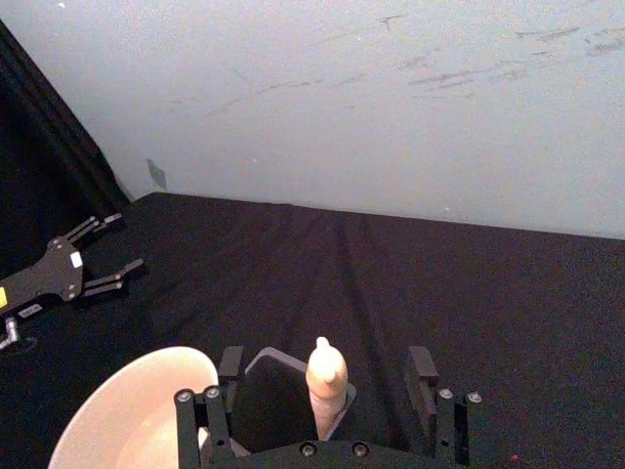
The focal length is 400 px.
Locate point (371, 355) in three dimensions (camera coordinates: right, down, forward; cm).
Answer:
(5.0, 10.2, 34.1)

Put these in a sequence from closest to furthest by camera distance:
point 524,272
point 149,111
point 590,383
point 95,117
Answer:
point 590,383, point 524,272, point 149,111, point 95,117

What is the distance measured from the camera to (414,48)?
356 millimetres

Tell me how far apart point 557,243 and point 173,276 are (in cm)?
46.7

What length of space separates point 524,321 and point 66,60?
2.861 ft

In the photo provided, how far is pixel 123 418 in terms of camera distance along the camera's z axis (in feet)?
1.075

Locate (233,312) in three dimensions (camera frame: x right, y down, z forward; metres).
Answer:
(-0.089, 0.088, 0.453)

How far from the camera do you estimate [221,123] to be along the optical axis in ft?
1.956

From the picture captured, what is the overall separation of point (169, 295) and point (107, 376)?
0.408 ft

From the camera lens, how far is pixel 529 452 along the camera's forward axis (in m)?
0.244

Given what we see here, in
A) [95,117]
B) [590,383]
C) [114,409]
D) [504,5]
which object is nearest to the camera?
[590,383]

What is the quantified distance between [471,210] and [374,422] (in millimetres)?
248

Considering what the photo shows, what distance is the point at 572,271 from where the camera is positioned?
33.7 cm

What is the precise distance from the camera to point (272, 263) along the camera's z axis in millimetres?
505

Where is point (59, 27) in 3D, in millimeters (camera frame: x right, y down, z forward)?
(-440, -362, 689)

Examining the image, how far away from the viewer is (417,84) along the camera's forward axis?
0.377m

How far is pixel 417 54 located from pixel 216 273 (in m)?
0.352

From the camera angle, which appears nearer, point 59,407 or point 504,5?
point 504,5

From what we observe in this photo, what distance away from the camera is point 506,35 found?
30.8cm

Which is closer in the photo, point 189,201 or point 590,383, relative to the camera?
point 590,383

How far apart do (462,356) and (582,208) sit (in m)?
0.179

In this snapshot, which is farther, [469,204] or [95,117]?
[95,117]

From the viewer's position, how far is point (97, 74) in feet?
2.362
